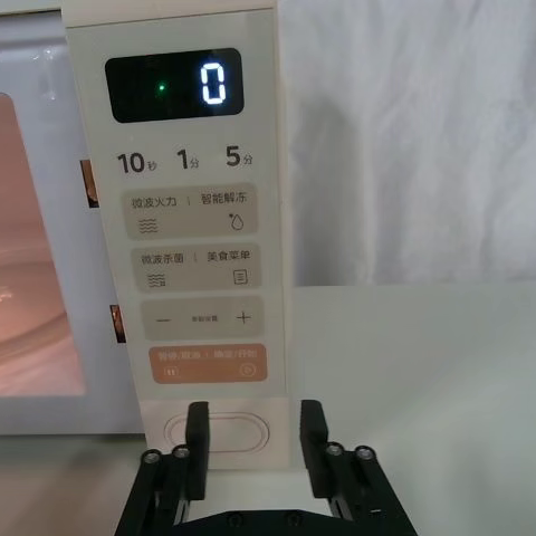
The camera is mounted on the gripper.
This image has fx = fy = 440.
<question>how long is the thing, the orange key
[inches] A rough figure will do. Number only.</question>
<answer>2</answer>
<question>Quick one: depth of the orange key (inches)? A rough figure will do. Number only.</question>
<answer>9</answer>
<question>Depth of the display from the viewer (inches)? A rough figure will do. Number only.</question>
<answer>7</answer>
